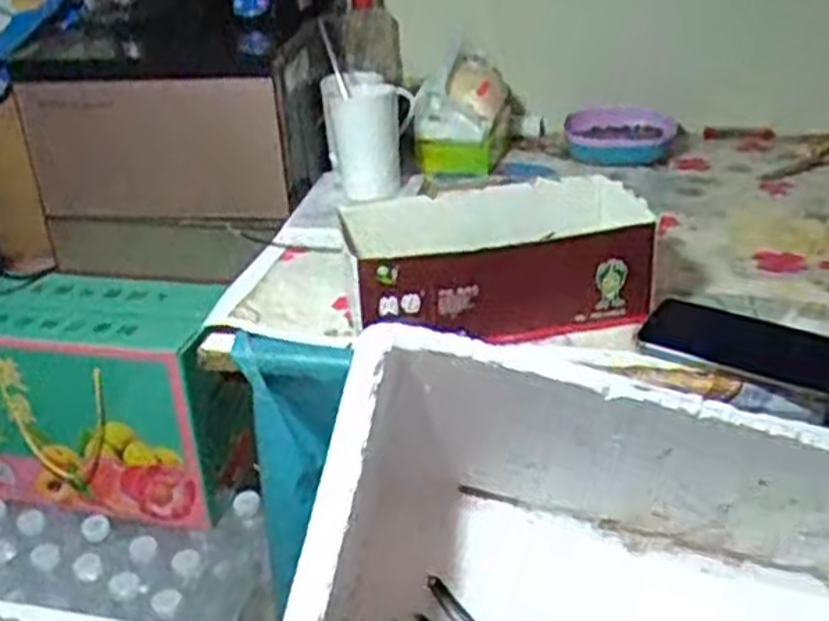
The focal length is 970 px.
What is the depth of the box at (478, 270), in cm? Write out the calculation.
Endpoints: (352, 280), (657, 239)
Physical span ≈ 27.6 cm
Span in pixels = √((657 − 352)² + (280 − 239)²) = 308 px
Depth = focal length × physical span ÷ span in pixels = 970 × 27.6 ÷ 308 = 86.9 cm
